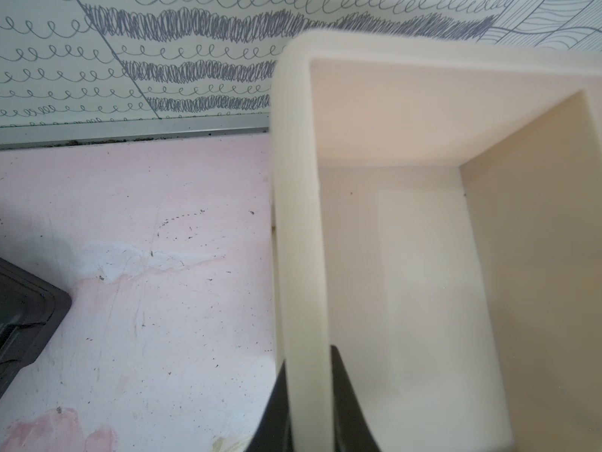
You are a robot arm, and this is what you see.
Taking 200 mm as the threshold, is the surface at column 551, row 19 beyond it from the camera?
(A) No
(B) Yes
(B) Yes
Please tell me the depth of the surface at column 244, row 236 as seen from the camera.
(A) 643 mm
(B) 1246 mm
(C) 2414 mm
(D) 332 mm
(D) 332 mm
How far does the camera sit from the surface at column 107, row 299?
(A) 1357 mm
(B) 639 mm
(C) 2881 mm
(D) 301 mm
(D) 301 mm
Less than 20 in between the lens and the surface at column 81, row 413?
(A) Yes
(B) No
(A) Yes
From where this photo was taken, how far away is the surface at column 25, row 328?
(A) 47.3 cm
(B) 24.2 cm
(B) 24.2 cm
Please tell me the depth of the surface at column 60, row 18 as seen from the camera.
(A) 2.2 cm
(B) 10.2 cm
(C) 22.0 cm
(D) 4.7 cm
(C) 22.0 cm
